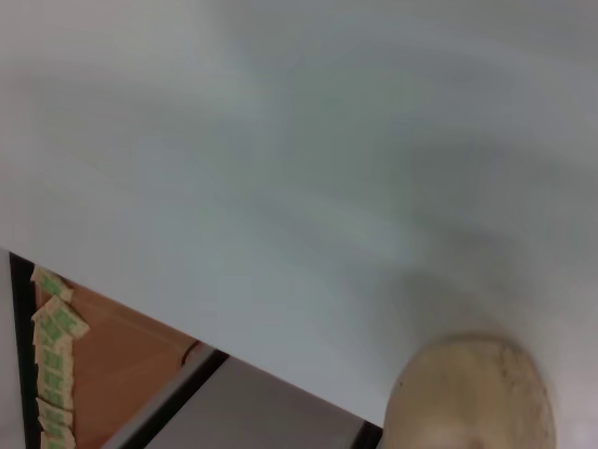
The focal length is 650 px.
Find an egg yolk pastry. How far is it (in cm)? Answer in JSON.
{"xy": [470, 398], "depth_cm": 20.5}
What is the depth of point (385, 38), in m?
0.211
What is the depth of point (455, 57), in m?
0.204
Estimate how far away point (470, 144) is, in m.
0.212
